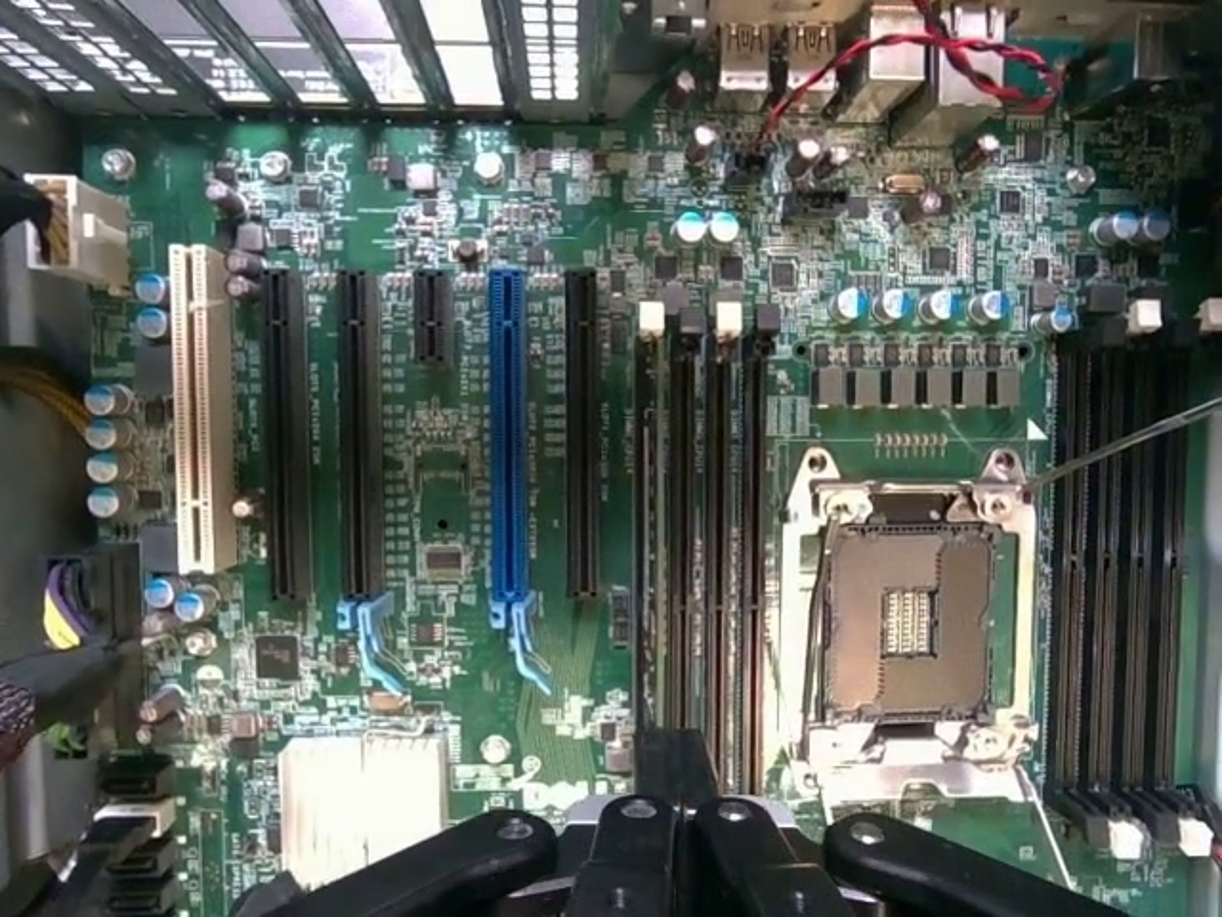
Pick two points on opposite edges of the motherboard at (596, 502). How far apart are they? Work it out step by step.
True span ≈ 31.8 cm
Opposite edges: (91, 504), (1200, 501)
Span in the image = √((1200 - 91)² + (504 - 501)²) = 1109 px
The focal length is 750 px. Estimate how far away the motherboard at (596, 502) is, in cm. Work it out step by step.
Distance from the camera = focal length × true span / span in the image = 750 × 31.8 / 1109 = 21.5 cm
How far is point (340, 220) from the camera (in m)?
0.208
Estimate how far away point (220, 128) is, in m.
0.205
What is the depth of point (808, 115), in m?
0.211
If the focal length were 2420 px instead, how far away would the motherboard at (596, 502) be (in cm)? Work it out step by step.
Distance from the camera = focal length × true span / span in the image = 2420 × 31.8 / 1109 = 69.4 cm
